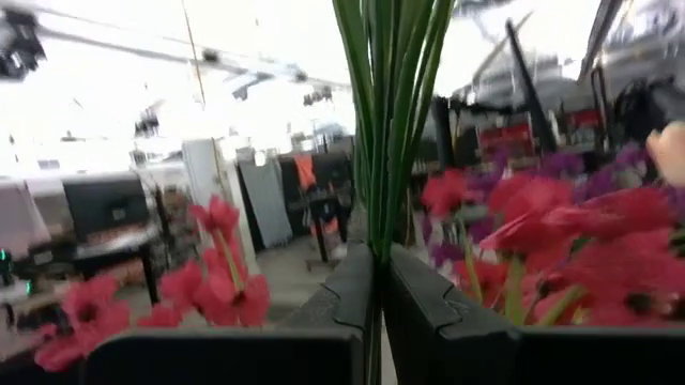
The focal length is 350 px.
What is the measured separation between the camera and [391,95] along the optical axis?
91 millimetres

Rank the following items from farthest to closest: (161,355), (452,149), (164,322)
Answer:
(452,149) > (164,322) > (161,355)

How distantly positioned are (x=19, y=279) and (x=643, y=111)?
3163 millimetres

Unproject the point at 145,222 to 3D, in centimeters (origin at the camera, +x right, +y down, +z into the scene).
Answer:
(-170.3, 23.2, 292.5)

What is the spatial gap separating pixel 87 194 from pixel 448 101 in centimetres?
265.8

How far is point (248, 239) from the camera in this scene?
18.994 feet

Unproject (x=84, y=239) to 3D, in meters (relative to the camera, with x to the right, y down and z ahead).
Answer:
(-1.921, 0.318, 2.520)

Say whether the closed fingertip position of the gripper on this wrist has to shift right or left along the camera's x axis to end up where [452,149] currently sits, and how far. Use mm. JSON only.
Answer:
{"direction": "right", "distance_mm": 335}

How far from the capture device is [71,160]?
3.601 m

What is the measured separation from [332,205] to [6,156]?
10.814ft

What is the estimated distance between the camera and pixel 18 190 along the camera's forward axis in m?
3.089

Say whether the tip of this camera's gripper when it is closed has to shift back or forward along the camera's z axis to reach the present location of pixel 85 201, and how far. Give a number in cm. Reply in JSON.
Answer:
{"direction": "forward", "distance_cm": 239.6}

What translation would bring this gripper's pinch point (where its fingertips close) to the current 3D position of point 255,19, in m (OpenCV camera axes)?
(-0.881, -1.716, 3.212)

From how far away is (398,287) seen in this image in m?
0.079

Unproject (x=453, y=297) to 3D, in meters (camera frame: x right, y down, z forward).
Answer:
(0.021, 0.020, 0.069)

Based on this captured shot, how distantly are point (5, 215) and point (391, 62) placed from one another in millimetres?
4093

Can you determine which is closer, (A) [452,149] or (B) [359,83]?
(B) [359,83]

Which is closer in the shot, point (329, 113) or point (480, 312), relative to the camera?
point (480, 312)

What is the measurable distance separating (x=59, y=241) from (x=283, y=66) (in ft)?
8.479

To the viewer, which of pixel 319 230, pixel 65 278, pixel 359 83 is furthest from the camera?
pixel 319 230

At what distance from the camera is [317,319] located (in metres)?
0.061

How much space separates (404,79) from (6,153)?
4.483m

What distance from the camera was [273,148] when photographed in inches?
194.98

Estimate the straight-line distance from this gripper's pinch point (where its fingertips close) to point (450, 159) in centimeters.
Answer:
108.2

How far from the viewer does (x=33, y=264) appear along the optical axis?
7.940 feet

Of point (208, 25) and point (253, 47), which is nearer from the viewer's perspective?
point (208, 25)

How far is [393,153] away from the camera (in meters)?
0.093
